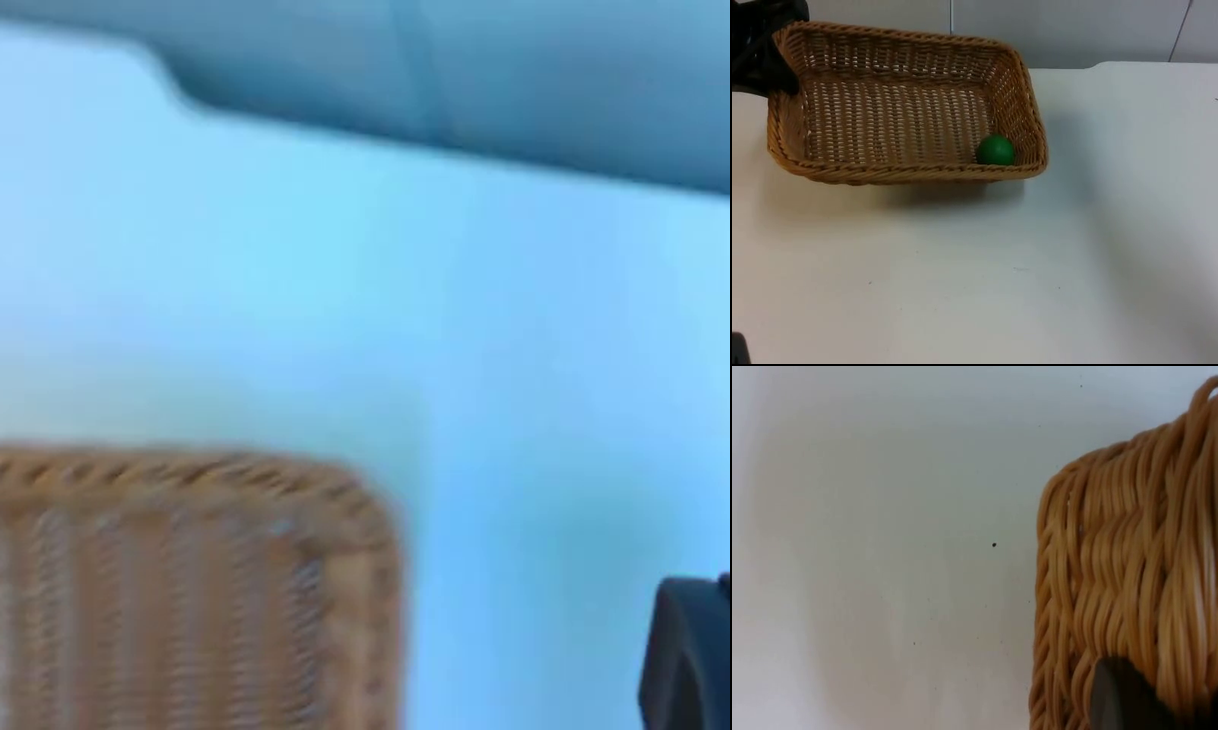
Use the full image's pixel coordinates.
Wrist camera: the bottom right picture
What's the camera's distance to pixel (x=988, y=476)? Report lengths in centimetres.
It's about 27.4 centimetres away.

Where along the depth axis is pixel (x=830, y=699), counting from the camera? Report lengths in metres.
0.225 metres or so.

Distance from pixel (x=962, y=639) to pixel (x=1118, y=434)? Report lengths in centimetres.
They're about 18.1 centimetres apart.

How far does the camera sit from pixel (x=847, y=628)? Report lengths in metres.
Roughly 0.231 metres.

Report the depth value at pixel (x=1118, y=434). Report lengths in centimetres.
Approximately 32.4 centimetres.

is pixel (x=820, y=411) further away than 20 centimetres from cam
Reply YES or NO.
YES.

